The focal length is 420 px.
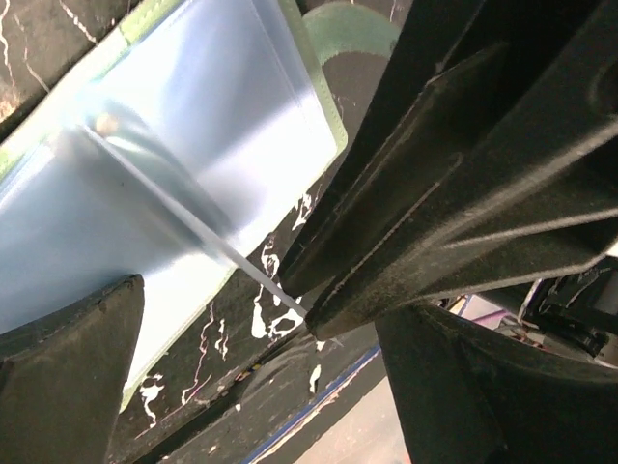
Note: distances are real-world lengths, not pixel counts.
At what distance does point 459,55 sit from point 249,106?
3.35 inches

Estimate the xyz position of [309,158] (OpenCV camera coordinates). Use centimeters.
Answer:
(0.0, -3.3, 19.0)

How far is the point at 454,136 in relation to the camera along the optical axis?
101 millimetres

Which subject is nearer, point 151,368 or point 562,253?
point 562,253

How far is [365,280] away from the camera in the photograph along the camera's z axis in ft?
0.313

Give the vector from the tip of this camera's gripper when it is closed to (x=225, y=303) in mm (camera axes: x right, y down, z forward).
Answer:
(-20, 14, 45)

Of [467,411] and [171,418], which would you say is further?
[171,418]

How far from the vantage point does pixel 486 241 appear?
100 millimetres

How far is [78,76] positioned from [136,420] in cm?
14.9

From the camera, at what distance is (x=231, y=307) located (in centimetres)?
19.8

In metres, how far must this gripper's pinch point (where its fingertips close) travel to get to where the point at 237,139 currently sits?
0.055

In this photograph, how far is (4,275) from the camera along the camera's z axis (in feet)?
0.371

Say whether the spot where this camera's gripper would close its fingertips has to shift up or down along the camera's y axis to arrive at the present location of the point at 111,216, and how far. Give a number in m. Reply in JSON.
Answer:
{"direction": "up", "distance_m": 0.024}

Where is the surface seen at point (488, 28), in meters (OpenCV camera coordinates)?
(0.035, -0.040, 0.086)

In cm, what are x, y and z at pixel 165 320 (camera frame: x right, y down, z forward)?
(-6.0, 3.7, 16.8)

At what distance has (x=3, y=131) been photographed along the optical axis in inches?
3.91

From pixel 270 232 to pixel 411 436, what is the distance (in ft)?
0.353

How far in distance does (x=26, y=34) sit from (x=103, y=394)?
95 mm

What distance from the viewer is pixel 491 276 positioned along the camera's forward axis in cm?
11.7

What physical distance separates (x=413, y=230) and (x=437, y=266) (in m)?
0.018

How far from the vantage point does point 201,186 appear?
152 millimetres

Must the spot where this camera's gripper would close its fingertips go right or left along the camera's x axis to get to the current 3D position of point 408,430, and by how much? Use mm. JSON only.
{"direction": "right", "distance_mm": 46}

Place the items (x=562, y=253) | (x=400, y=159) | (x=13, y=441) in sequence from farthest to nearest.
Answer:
(x=562, y=253) → (x=400, y=159) → (x=13, y=441)

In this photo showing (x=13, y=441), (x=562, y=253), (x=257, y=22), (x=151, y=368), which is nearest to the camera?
(x=13, y=441)

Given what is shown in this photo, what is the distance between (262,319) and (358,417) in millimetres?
235

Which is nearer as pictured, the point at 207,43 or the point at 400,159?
the point at 400,159

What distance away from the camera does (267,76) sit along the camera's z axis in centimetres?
15.5
